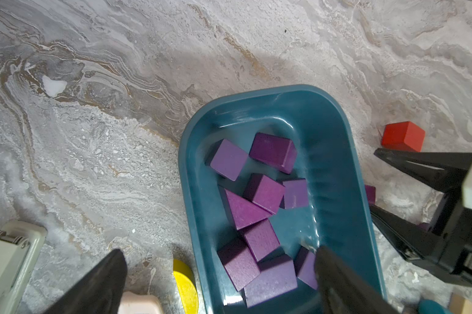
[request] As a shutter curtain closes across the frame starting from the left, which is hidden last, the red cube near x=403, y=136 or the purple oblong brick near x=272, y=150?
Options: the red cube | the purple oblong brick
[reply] the red cube
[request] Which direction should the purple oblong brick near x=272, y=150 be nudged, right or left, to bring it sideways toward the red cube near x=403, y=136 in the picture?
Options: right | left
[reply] right
